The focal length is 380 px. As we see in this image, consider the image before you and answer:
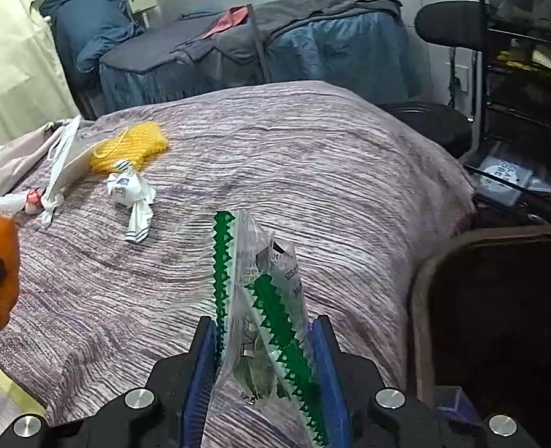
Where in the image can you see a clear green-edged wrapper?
(265, 318)

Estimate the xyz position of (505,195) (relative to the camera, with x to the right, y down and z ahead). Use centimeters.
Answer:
(40.1, -5.2, 57.3)

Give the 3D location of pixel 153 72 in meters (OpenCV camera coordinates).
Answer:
(-0.420, -0.526, 1.192)

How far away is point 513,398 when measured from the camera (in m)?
0.365

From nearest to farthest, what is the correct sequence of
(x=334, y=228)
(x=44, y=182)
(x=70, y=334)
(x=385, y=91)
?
(x=334, y=228), (x=70, y=334), (x=44, y=182), (x=385, y=91)

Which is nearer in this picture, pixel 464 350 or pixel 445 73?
pixel 464 350

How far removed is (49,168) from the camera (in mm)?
562

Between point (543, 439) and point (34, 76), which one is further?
point (34, 76)

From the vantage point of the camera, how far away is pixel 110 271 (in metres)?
0.340

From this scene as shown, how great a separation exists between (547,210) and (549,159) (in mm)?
98

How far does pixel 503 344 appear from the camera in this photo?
1.088 feet

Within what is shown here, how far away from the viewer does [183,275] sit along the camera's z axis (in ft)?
0.961

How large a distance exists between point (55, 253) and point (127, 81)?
140.2 centimetres

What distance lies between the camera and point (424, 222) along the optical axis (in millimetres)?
291

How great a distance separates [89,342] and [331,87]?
373 mm

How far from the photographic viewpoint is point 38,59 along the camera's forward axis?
130.3 cm

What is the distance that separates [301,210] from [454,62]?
35.98 inches

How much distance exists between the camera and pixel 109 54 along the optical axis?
1.842 meters
